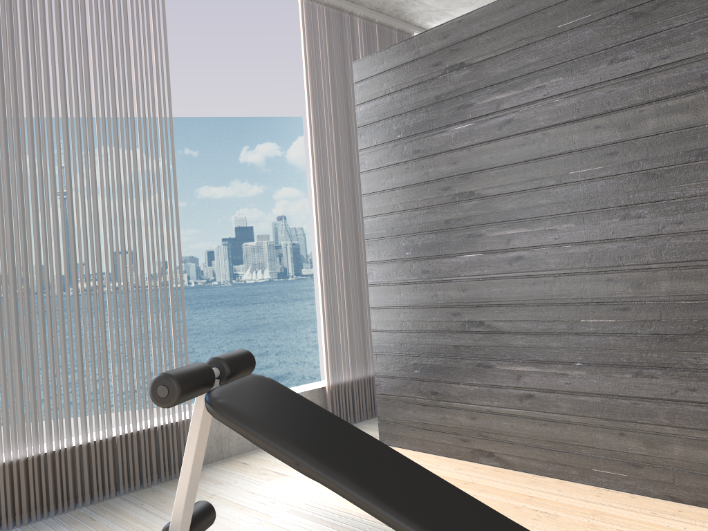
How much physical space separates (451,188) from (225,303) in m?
29.8

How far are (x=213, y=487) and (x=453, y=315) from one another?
1403 millimetres

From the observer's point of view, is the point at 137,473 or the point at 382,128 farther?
the point at 382,128

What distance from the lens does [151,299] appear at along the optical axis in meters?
3.01

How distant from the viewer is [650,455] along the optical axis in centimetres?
238

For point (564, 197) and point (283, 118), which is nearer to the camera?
point (564, 197)

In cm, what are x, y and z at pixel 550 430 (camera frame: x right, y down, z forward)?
(86, 72, 267)

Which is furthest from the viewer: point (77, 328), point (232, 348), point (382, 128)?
point (232, 348)

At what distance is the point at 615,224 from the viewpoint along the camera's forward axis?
244 centimetres

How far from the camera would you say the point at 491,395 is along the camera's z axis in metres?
2.88

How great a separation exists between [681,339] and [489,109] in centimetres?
128

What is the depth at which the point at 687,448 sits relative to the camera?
2282 mm

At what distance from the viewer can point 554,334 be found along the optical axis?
2.65m

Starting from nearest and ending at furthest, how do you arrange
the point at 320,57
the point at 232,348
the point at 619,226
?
the point at 619,226 < the point at 320,57 < the point at 232,348

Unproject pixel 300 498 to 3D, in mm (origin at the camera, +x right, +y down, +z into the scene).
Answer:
(-232, 1006, 2652)

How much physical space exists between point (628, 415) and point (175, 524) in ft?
5.79

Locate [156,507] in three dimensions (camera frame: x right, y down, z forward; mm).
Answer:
(-856, 1051, 2659)

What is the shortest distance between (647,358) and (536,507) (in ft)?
2.36

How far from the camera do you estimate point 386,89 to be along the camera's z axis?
3273 mm

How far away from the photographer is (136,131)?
3101 centimetres

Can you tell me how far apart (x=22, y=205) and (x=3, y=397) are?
82 cm

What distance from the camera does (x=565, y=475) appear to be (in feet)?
8.63
